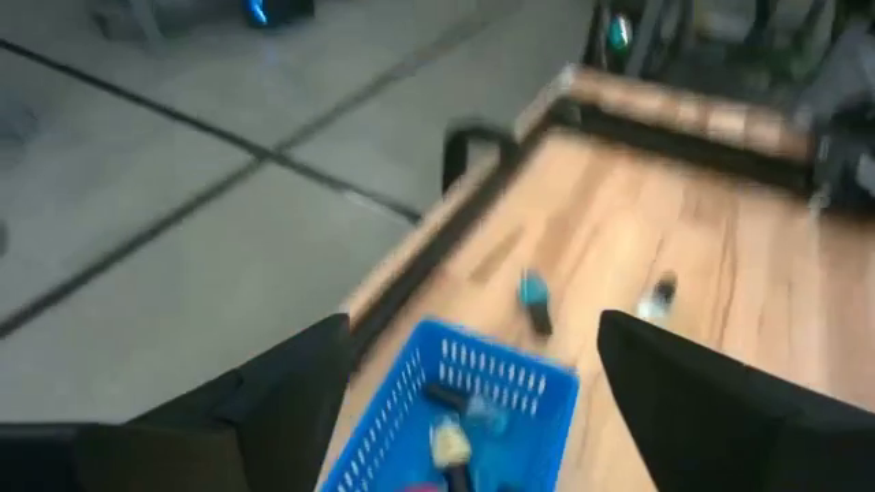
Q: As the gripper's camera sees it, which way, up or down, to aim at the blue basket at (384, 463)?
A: down
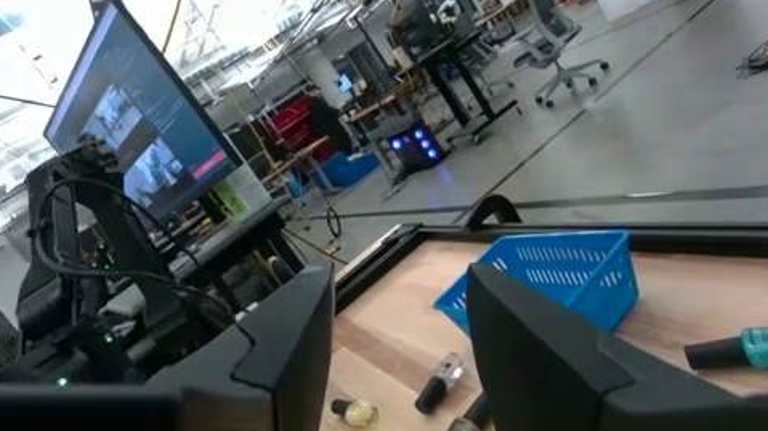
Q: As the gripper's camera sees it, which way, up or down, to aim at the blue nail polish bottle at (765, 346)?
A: down
